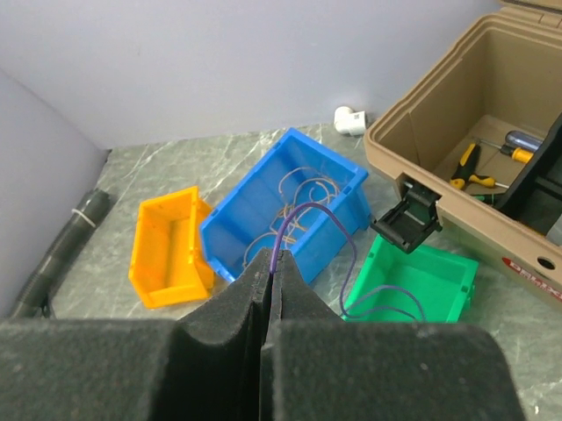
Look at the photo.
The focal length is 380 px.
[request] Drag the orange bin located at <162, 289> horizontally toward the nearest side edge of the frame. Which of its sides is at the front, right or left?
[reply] Left
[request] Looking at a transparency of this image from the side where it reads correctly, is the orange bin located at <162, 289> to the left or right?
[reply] Left
